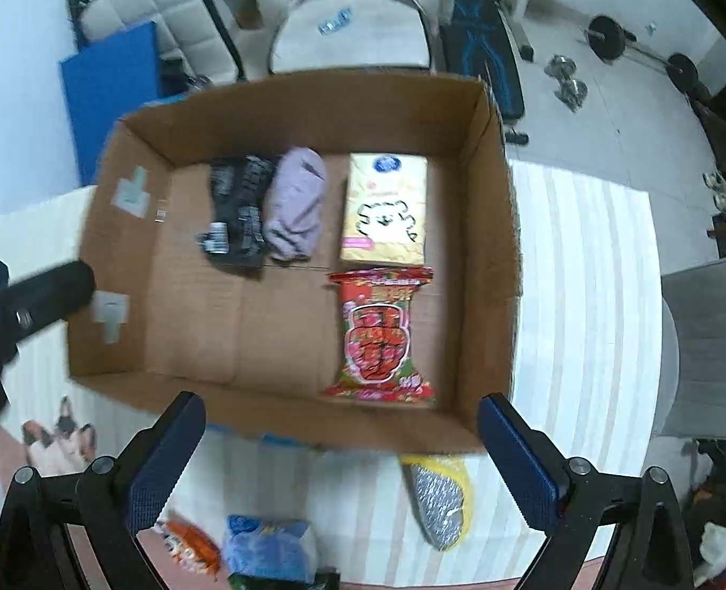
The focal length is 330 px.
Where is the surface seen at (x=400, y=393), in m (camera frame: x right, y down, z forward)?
(0.030, 0.076, 0.247)

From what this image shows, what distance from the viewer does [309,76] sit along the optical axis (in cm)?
19.7

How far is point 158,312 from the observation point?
30.4 cm

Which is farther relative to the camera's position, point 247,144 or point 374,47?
point 374,47

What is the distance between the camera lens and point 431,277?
256mm

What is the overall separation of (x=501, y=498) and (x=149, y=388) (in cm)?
35.6

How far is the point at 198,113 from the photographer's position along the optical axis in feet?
0.75

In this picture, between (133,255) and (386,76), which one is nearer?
(386,76)

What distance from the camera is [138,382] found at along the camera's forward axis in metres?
0.24

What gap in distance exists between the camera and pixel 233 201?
0.28m

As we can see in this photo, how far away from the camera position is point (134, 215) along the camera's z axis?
274 mm

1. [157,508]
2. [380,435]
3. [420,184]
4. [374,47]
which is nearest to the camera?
[157,508]

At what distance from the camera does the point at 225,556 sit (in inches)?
9.67

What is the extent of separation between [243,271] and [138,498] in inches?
10.53

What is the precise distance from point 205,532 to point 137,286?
0.967 feet

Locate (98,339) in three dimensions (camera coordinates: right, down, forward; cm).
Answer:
(-24.7, 4.1, 23.1)

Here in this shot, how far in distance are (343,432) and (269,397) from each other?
10.1 cm

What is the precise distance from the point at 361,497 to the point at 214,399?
0.559 feet

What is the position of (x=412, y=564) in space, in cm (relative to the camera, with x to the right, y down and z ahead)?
(5.9, 28.9, 26.2)

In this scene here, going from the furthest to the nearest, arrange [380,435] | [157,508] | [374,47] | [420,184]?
[374,47] → [420,184] → [380,435] → [157,508]

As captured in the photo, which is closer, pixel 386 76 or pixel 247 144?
pixel 386 76

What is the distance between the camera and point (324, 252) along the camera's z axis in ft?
0.97

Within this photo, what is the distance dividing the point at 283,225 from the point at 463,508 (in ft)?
0.98
